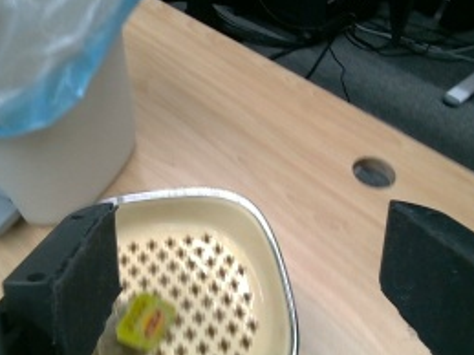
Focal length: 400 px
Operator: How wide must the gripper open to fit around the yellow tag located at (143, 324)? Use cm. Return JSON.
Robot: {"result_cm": 3}
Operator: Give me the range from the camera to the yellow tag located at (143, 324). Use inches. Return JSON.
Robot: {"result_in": 9}
